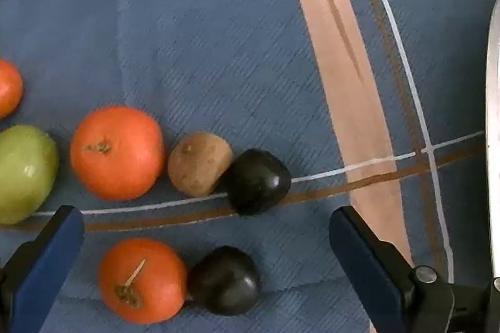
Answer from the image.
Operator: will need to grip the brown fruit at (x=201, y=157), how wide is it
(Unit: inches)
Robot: Approximately 0.8 inches.
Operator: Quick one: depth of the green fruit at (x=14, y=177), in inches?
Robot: Approximately 4.8 inches.
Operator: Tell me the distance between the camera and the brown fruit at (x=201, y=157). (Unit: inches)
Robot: Approximately 4.6 inches.
